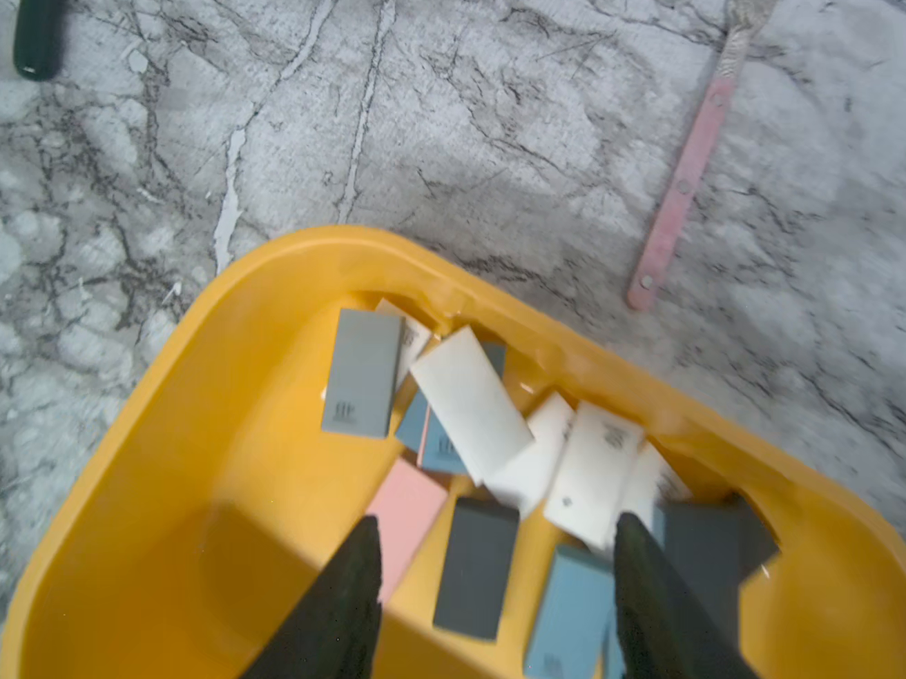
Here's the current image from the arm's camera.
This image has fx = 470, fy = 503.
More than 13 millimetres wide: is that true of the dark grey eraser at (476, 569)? yes
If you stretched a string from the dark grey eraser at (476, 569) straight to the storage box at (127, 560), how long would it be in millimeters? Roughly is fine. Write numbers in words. one hundred fourteen millimetres
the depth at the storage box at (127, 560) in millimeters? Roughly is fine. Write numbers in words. one hundred fifty millimetres
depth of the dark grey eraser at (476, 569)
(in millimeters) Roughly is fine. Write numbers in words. one hundred seventy-two millimetres
